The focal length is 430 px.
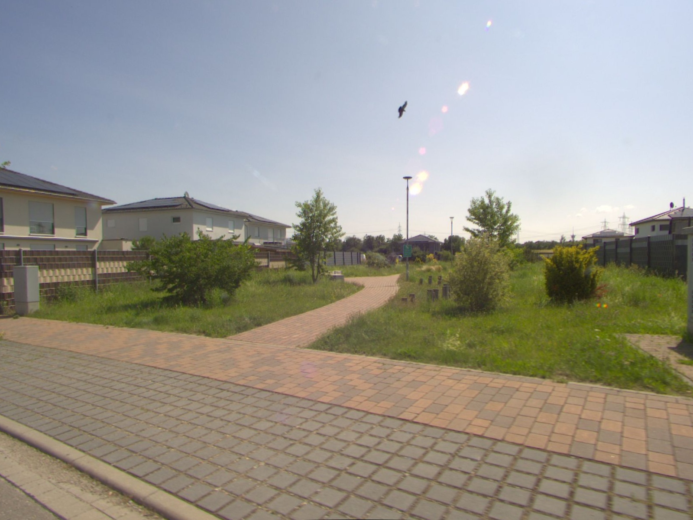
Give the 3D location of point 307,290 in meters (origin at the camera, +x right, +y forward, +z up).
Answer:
(-1.44, 15.69, -1.09)

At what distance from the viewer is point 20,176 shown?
97.8ft

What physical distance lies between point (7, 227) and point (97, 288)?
17.3 m

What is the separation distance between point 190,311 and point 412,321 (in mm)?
5397

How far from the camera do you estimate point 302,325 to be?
29.9 feet

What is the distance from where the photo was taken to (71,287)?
14.6m

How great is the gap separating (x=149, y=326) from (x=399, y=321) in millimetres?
5425

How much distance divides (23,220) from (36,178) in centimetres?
450

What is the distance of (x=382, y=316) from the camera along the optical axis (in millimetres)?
9555

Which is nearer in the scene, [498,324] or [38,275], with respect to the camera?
[498,324]

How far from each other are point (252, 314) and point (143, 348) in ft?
9.70

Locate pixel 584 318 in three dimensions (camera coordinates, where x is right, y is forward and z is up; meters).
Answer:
(4.56, 8.02, -1.07)

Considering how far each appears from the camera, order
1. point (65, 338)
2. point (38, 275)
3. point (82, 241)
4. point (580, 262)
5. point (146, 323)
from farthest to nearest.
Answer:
1. point (82, 241)
2. point (38, 275)
3. point (580, 262)
4. point (146, 323)
5. point (65, 338)

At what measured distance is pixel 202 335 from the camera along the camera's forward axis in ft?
26.8

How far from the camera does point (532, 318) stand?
28.0 ft

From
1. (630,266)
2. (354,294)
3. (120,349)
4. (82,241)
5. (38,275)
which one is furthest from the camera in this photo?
(82,241)

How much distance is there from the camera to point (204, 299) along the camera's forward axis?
43.3ft

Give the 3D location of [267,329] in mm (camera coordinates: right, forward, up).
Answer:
(-1601, 8661, -1357)

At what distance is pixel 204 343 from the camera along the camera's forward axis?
7.36m

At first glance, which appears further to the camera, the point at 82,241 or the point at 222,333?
the point at 82,241

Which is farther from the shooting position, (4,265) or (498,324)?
(4,265)

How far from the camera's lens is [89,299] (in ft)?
46.9

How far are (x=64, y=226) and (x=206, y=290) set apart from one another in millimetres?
24804
